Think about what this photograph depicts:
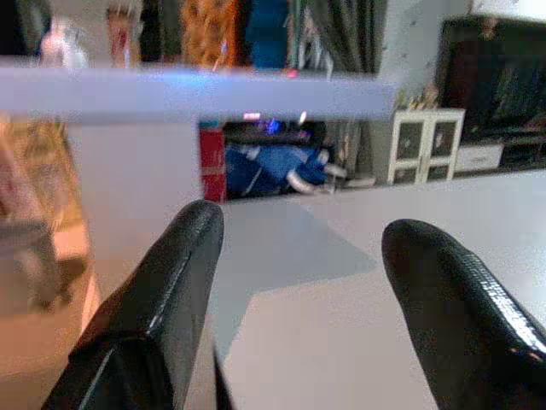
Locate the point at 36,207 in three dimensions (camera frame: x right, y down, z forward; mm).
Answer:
(-385, 4, 556)

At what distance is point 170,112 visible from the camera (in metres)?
0.259

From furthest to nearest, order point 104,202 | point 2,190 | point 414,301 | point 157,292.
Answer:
point 2,190, point 104,202, point 414,301, point 157,292

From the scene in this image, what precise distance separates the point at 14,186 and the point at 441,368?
0.671 metres

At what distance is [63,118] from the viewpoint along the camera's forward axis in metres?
0.236

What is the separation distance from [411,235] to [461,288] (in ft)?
0.071

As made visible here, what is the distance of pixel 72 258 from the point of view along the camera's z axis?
0.467 metres

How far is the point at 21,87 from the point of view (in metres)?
0.215

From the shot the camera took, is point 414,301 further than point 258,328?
No

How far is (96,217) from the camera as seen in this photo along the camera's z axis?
0.867 feet

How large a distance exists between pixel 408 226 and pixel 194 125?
0.216 meters

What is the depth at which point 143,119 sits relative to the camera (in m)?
0.256

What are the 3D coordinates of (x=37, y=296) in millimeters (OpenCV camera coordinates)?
(-246, 95, 358)

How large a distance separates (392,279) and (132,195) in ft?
0.734

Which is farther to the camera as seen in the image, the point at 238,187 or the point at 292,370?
the point at 238,187

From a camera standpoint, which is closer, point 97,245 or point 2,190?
point 97,245

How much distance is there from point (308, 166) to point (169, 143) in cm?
90.8

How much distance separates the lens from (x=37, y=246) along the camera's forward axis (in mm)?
350

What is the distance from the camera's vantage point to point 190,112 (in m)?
0.265

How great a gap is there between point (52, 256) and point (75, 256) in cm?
10.5

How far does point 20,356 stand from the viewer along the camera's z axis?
302 mm

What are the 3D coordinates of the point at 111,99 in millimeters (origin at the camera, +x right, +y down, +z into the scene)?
(-113, -73, 239)

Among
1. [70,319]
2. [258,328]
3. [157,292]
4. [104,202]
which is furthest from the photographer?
[258,328]
